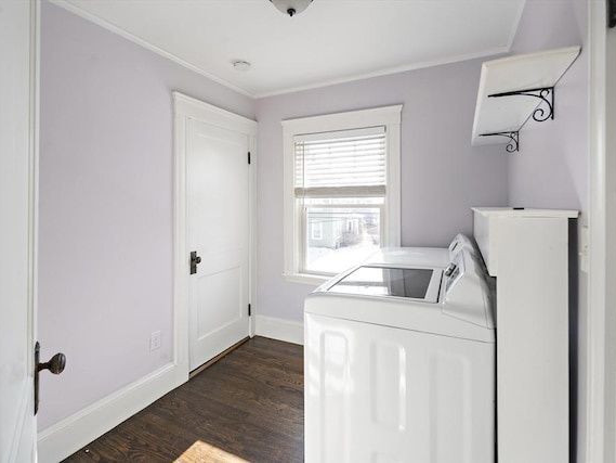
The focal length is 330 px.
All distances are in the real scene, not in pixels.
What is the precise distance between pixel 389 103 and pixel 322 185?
0.92 meters

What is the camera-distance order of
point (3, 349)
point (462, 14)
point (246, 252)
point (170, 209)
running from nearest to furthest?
point (3, 349) < point (462, 14) < point (170, 209) < point (246, 252)

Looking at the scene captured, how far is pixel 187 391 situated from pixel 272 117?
2.54 metres

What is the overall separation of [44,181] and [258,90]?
6.85 feet

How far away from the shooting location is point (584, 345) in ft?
3.18

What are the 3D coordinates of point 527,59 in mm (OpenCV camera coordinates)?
(725, -569, 1082)

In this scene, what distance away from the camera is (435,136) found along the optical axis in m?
2.64

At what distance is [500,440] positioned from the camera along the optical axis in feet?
3.56

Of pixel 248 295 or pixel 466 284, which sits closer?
pixel 466 284

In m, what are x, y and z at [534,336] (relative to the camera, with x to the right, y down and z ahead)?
(0.72, 0.34, 1.05)

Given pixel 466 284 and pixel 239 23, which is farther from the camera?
pixel 239 23

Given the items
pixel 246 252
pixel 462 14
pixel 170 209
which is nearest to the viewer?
pixel 462 14

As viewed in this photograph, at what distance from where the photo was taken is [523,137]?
1874mm

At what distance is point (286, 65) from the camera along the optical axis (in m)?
2.65

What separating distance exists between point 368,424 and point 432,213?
184 centimetres

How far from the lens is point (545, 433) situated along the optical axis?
1.05 metres

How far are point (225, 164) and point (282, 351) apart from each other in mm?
1810

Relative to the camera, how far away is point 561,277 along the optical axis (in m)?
1.02

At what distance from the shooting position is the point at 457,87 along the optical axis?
8.36ft

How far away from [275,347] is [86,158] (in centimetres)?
221

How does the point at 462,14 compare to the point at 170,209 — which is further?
the point at 170,209

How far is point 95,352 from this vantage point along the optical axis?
6.45ft

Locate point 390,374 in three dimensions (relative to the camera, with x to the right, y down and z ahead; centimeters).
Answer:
(31, 53, 122)
